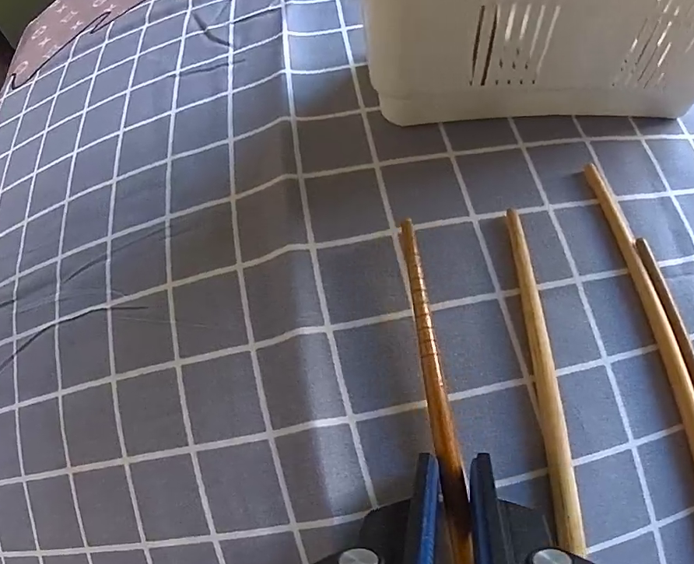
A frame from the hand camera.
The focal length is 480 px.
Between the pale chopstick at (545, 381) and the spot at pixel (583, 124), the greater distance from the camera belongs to the spot at pixel (583, 124).
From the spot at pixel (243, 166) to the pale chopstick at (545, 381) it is 13cm.
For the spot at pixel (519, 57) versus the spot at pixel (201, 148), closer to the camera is the spot at pixel (519, 57).
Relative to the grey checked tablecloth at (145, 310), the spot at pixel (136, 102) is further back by 4cm.
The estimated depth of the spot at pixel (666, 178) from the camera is 15cm.
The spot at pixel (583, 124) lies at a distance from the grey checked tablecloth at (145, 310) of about 17cm.
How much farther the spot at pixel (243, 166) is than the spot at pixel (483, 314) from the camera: 3cm.
